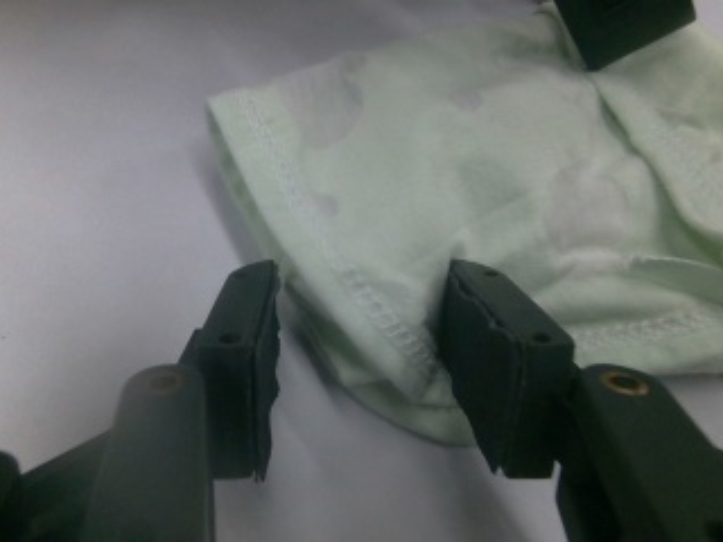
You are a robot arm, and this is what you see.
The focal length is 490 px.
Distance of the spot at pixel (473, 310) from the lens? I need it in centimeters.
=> about 7.8 centimeters
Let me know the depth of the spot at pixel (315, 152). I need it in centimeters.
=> about 10.3 centimeters
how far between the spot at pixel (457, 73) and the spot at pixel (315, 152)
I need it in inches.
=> about 1.6 inches
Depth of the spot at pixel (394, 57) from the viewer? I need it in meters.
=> about 0.119 meters
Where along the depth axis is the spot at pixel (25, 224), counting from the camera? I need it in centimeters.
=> about 11.8 centimeters
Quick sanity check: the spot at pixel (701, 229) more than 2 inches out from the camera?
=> yes
